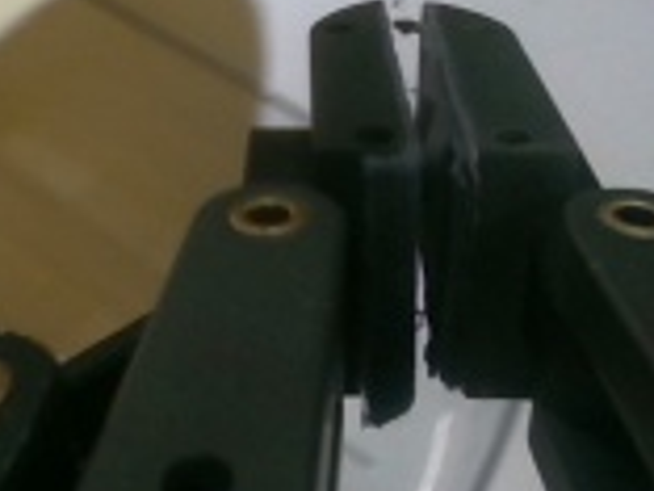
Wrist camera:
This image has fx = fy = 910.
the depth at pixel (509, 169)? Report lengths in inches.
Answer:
The depth is 3.3in.
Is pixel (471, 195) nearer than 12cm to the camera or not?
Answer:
Yes
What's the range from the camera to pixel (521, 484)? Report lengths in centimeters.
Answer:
The depth is 29.0cm.
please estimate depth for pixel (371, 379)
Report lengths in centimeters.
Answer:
It's about 9.3cm away.
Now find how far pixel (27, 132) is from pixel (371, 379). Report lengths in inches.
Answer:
Roughly 6.3in in a straight line.
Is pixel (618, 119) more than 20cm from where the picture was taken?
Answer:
Yes
